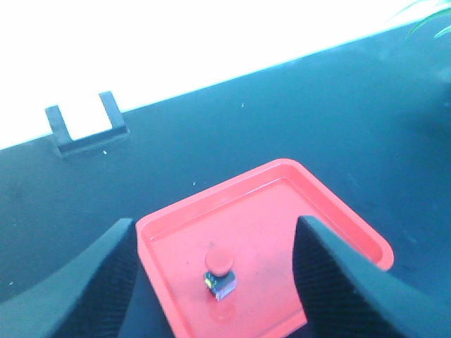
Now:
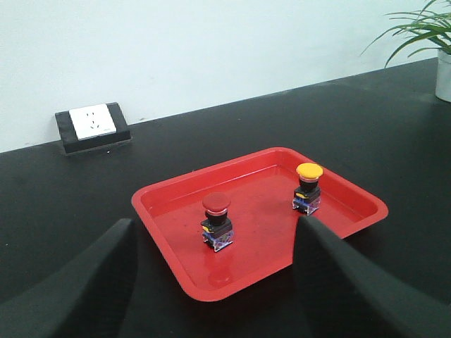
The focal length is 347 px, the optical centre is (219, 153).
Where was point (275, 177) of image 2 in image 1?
[280, 194]
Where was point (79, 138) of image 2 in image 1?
[72, 139]
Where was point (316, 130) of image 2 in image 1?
[324, 124]
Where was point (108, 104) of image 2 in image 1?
[100, 94]
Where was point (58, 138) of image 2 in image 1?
[51, 132]
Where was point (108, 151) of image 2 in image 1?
[104, 152]
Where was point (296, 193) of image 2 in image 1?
hidden
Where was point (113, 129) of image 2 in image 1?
[109, 126]
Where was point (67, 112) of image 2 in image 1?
[56, 107]
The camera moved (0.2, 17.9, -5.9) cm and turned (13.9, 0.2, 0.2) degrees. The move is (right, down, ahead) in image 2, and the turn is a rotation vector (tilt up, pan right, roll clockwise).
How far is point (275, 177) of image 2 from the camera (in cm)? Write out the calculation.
In image 1: (280, 194)
Lens distortion: small
Without the rotation = (280, 194) rotated by (-13.9, -0.2, -0.2) degrees = (283, 283)
Shift in y = 283 − 177 = 106 px
Pixels from centre = 283 − 153 = 130 px
Depth = (focal length × move down − pixels from centre × move ahead) / shift = (347 × 17.9 − 130 × (-5.9)) / 106 = (6211.3 − (-767)) / 106 = 6978.3 / 106 = 65.8 cm
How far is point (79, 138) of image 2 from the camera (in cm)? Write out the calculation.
In image 1: (72, 139)
Lens distortion: small
Without the rotation = (72, 139) rotated by (-13.9, -0.2, -0.2) degrees = (68, 225)
Shift in y = 225 − 138 = 87 px
Pixels from centre = 225 − 153 = 72 px
Depth = (focal length × move down − pixels from centre × move ahead) / shift = (347 × 17.9 − 72 × (-5.9)) / 87 = (6211.3 − (-424.8)) / 87 = 6636.1 / 87 = 76.3 cm
